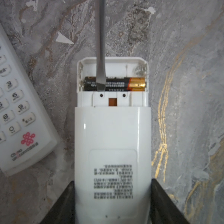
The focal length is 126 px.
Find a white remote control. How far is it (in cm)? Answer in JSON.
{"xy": [112, 136], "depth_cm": 8.2}
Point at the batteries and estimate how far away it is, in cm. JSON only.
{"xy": [114, 83], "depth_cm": 9.1}
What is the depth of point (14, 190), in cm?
12.2
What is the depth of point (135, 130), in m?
0.083
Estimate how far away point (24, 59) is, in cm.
12.8
